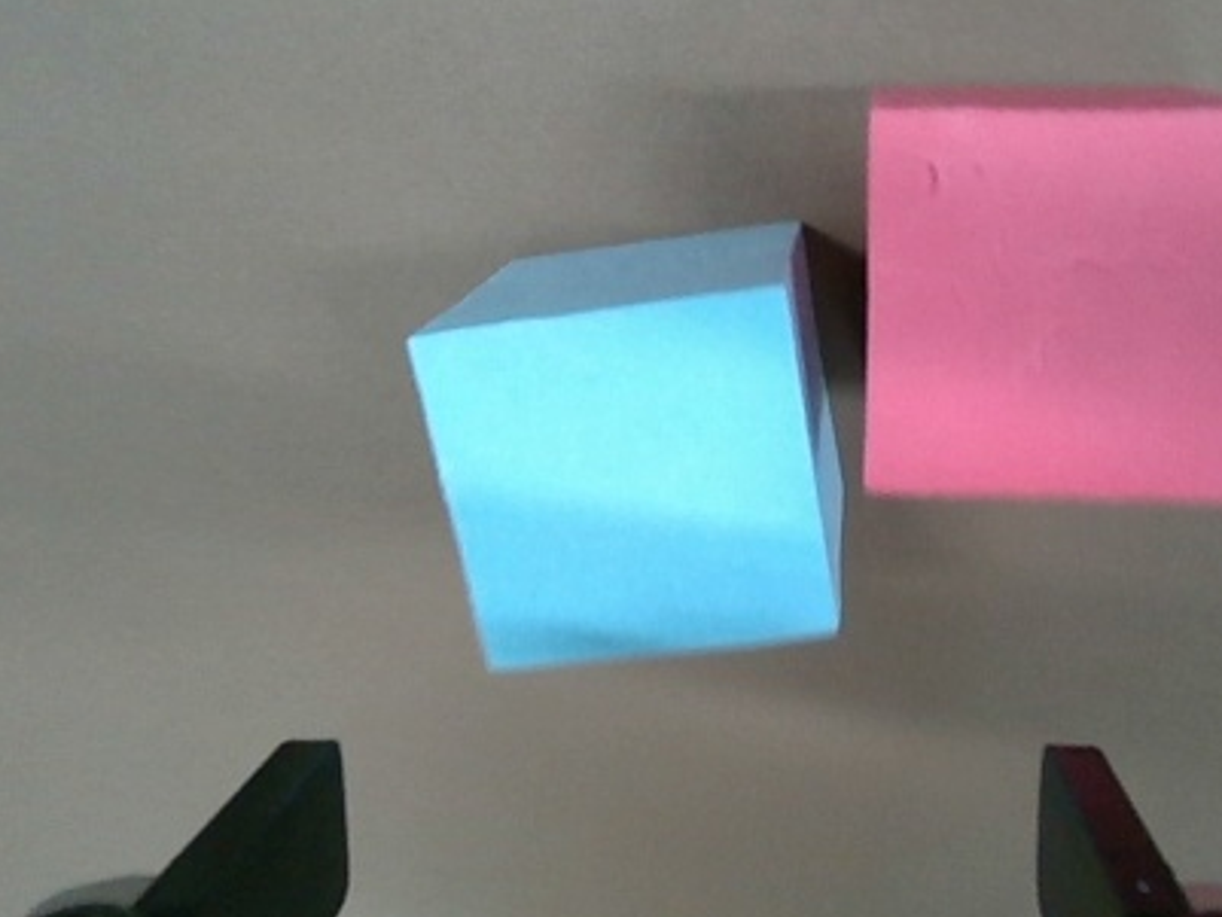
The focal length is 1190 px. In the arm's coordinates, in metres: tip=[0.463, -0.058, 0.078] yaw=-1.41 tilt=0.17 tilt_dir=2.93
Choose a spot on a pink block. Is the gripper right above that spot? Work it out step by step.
Pink block: pixel (1071, 239)
Going straight down, the gripper lands at: (742, 556)
Gap right in the image ≈ 0.054 m
Gap up in the image ≈ 0.075 m
Image right, in the arm's axes = (cos(yaw), sin(yaw)) = (cos(-1.41), sin(-1.41)) = (0.160, -0.987)
Image up, in the arm's axes = (-sin(yaw), cos(yaw)) = (0.987, 0.160)
Move = gap right × image right + gap up × image up = 0.054 × (0.160, -0.987) + 0.075 × (0.987, 0.160) = (0.083, -0.041) m
New position = tip + move = (0.463, -0.058) + (0.083, -0.041) = (0.546, -0.099) m
Length of the move = √(0.083² + (-0.041)²) = 0.093 m
Lined up (within 0.02 m)? 0.093 ≥ 0.02, so no
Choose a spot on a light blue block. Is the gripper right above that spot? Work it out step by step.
Light blue block: pixel (623, 397)
Going straight down, the gripper lands at: (742, 556)
Gap right in the image ≈ -0.013 m
Gap up in the image ≈ 0.052 m
Image right, in the arm's axes = (cos(yaw), sin(yaw)) = (cos(-1.41), sin(-1.41)) = (0.160, -0.987)
Image up, in the arm's axes = (-sin(yaw), cos(yaw)) = (0.987, 0.160)
Move = gap right × image right + gap up × image up = -0.013 × (0.160, -0.987) + 0.052 × (0.987, 0.160) = (0.049, 0.021) m
New position = tip + move = (0.463, -0.058) + (0.049, 0.021) = (0.512, -0.037) m
Length of the move = √(0.049² + 0.021²) = 0.053 m
Lined up (within 0.02 m)? 0.053 ≥ 0.02, so no
